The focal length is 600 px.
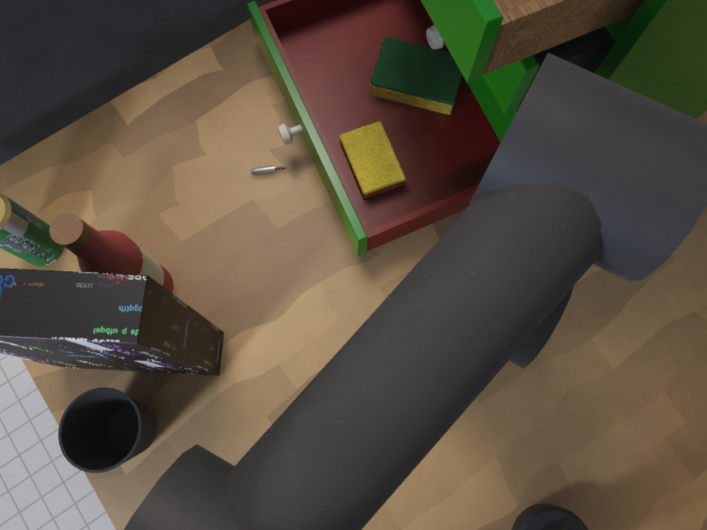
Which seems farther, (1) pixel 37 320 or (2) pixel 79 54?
(2) pixel 79 54

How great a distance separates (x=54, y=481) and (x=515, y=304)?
1470mm

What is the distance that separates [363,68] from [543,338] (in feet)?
1.552

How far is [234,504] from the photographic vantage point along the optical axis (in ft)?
1.109

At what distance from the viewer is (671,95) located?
605 millimetres

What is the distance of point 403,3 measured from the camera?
85.1cm

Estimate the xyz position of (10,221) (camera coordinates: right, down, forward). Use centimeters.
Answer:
(-37.4, -4.7, 64.8)

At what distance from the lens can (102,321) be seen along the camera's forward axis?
1.492 feet

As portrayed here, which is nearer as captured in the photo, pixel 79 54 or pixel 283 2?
pixel 283 2

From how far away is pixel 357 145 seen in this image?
2.509ft

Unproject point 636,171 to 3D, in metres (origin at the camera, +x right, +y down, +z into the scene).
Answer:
(0.160, -0.053, 0.338)

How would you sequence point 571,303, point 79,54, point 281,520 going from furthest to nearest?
point 79,54
point 571,303
point 281,520

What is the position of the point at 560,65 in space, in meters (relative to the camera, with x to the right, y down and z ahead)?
(0.125, -0.121, 0.360)

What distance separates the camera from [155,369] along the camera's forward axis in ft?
2.235

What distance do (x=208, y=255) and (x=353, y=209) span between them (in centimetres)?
20.7

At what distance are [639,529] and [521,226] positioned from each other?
52.3 cm

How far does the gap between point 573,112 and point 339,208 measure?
41.1 centimetres

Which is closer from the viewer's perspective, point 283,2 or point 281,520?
point 281,520

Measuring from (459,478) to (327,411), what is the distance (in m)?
0.418

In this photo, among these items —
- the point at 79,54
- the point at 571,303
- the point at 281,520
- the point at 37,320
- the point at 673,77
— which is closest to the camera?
the point at 281,520

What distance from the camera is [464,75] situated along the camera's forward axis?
1.423 feet

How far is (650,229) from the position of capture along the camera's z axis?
13.55 inches

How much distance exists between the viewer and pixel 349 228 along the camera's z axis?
716 mm
